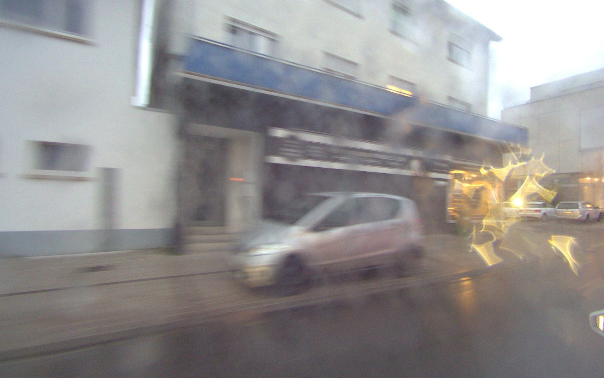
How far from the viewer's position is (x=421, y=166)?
36.9ft

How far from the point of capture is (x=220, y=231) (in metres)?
8.73

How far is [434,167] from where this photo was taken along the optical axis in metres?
11.7

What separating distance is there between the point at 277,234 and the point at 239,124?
409 cm

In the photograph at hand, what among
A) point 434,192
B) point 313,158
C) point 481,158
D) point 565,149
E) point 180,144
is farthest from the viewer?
point 565,149

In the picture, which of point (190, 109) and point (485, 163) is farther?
point (485, 163)

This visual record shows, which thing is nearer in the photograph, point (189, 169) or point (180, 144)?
point (180, 144)

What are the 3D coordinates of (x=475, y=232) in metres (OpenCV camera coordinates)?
(7.24, 1.66, 13.09)

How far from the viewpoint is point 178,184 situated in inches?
288

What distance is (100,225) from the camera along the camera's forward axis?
24.0 feet

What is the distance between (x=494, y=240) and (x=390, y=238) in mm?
6427

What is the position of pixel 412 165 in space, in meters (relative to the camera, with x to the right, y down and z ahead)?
(3.87, -0.88, 11.06)

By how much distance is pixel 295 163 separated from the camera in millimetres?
8685

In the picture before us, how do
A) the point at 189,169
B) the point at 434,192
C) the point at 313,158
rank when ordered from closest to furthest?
the point at 189,169, the point at 313,158, the point at 434,192

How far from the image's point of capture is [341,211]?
23.4ft

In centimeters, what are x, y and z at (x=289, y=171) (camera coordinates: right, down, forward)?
(-41, -54, 865)

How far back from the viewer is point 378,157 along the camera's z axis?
33.5ft

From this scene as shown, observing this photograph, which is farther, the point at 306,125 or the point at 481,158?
the point at 481,158

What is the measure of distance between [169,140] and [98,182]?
6.13 ft

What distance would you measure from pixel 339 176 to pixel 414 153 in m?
3.41

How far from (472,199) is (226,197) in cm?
1041

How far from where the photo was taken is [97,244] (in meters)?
7.34

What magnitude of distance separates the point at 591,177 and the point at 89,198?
38.2m
